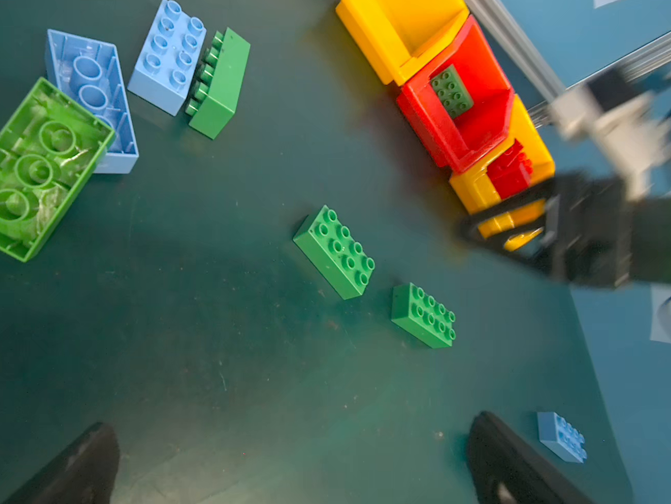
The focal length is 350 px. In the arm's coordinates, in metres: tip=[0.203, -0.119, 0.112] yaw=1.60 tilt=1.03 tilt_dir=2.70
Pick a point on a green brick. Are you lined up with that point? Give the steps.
Green brick: pixel (420, 314)
Spot straight below the gripper: (154, 419)
Error right in the picture ≈ 0.207 m
Error up in the picture ≈ 0.067 m
Picture right, in the arm's axes = (cos(yaw), sin(yaw)) = (cos(1.60), sin(1.60)) = (-0.029, 1.000)
Picture up, in the arm's axes = (-sin(yaw), cos(yaw)) = (-1.000, -0.029)
Move = error right × picture right + error up × picture up = 0.207 × (-0.029, 1.000) + 0.067 × (-1.000, -0.029) = (-0.073, 0.205) m
New position = tip + move = (0.203, -0.119) + (-0.073, 0.205) = (0.130, 0.086) m
Distance to move = √((-0.073)² + 0.205²) = 0.218 m
Lined up (within 0.02 m)? 0.218 ≥ 0.02, so no
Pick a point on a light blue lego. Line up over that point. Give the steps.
Light blue lego: pixel (159, 81)
Spot straight below the gripper: (154, 419)
Error right in the picture ≈ -0.029 m
Error up in the picture ≈ 0.168 m
Picture right, in the arm's axes = (cos(yaw), sin(yaw)) = (cos(1.60), sin(1.60)) = (-0.029, 1.000)
Picture up, in the arm's axes = (-sin(yaw), cos(yaw)) = (-1.000, -0.029)
Move = error right × picture right + error up × picture up = -0.029 × (-0.029, 1.000) + 0.168 × (-1.000, -0.029) = (-0.167, -0.034) m
New position = tip + move = (0.203, -0.119) + (-0.167, -0.034) = (0.036, -0.153) m
Distance to move = √((-0.167)² + (-0.034)²) = 0.170 m
Lined up to begin with (within 0.02 m)? 0.170 ≥ 0.02, so no
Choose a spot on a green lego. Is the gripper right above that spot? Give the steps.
Green lego: pixel (11, 202)
Spot straight below the gripper: (154, 419)
Error right in the picture ≈ -0.077 m
Error up in the picture ≈ 0.077 m
Picture right, in the arm's axes = (cos(yaw), sin(yaw)) = (cos(1.60), sin(1.60)) = (-0.029, 1.000)
Picture up, in the arm's axes = (-sin(yaw), cos(yaw)) = (-1.000, -0.029)
Move = error right × picture right + error up × picture up = -0.077 × (-0.029, 1.000) + 0.077 × (-1.000, -0.029) = (-0.075, -0.079) m
New position = tip + move = (0.203, -0.119) + (-0.075, -0.079) = (0.128, -0.198) m
Distance to move = √((-0.075)² + (-0.079)²) = 0.109 m
Lined up (within 0.02 m)? 0.109 ≥ 0.02, so no
